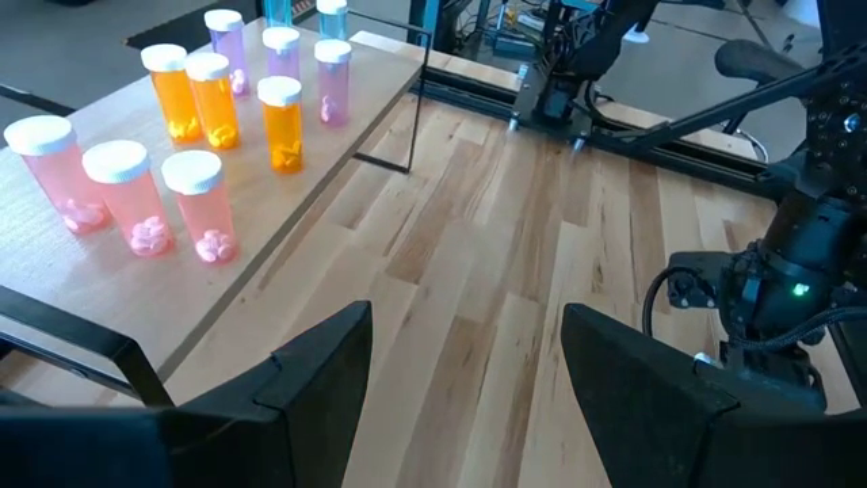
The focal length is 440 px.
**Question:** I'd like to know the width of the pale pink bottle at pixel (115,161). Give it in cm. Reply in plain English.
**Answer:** Close to 2.4 cm.

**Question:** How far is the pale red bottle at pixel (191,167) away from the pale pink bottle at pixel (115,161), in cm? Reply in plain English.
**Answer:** Somewhere around 3.3 cm.

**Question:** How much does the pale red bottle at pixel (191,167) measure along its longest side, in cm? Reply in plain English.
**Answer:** Roughly 6.4 cm.

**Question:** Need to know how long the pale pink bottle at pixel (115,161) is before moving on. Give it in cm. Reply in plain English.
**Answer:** close to 6.5 cm

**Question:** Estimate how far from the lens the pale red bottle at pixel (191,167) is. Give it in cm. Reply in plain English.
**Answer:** About 21.1 cm from the camera.

